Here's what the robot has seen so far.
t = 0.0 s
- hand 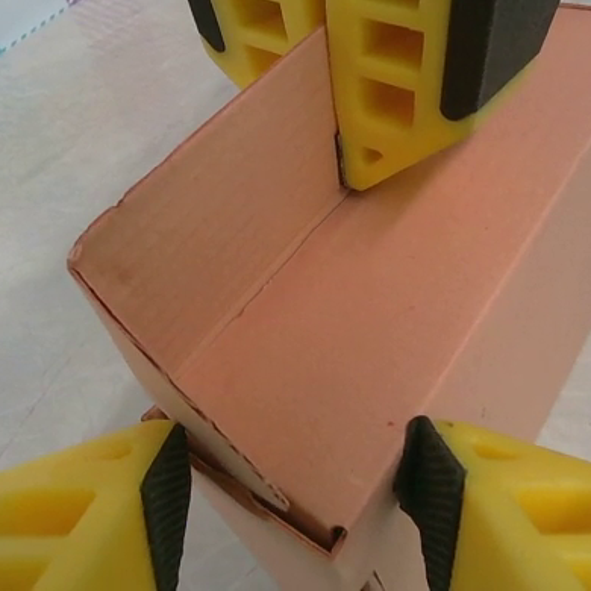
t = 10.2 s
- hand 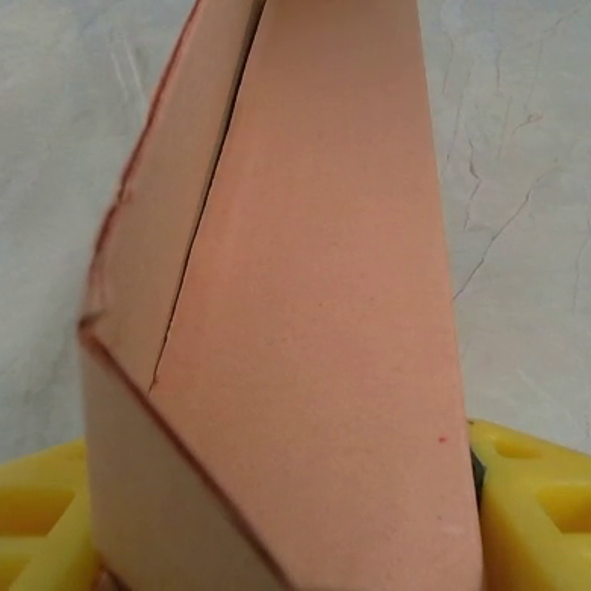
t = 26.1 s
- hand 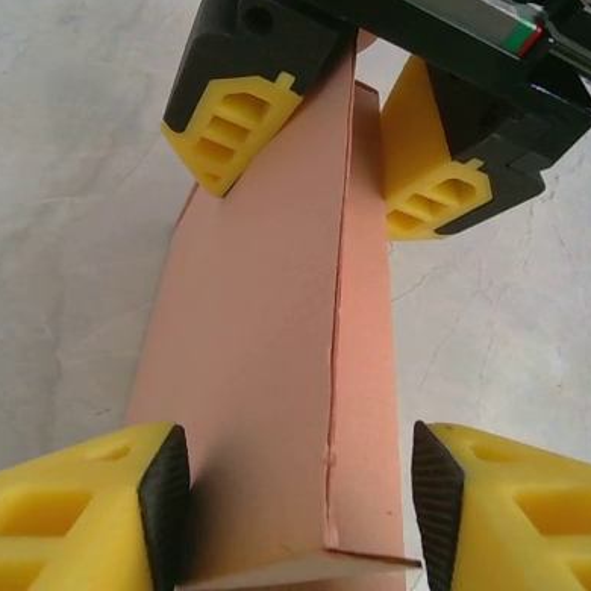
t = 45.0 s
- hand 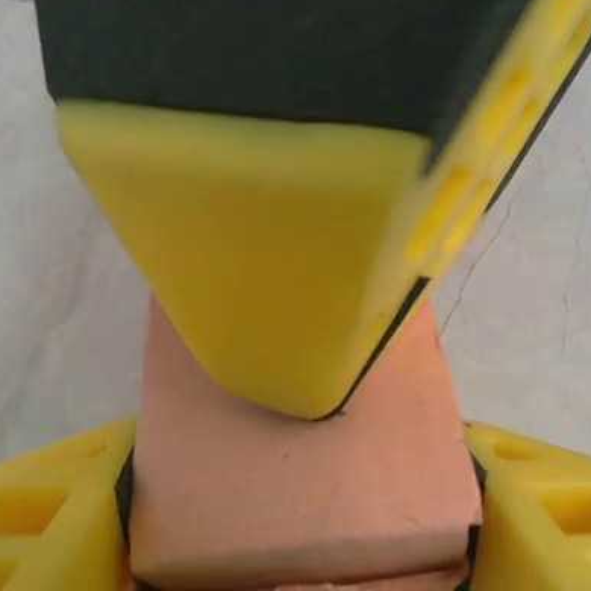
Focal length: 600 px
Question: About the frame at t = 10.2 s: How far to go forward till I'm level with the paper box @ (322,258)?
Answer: Ignoring sideways offset, the paper box @ (322,258) is ahead of the fingertips along the tool axis by 0.010 m.

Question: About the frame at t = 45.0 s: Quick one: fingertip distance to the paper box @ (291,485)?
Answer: The paper box @ (291,485) is located 0.023 m from the end effector's fingertips.

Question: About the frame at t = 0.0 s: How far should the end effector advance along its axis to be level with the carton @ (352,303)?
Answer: Projected onto the approach axis, the distance from the fingertips to the carton @ (352,303) comes to 0.019 m.

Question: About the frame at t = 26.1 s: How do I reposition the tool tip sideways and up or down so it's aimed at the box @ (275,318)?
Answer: Lining up the fingers on the box @ (275,318) means moving them 0.005 m left and 0.013 m up.

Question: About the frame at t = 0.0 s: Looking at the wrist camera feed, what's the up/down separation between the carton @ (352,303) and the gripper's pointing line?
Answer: For the arm to point straight at the carton @ (352,303), its up/down shift in the gripper's own frame is 0.016 m up.

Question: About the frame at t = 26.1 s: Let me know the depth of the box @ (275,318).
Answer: Judging by eye, the box @ (275,318) is 0.103 m from the camera.

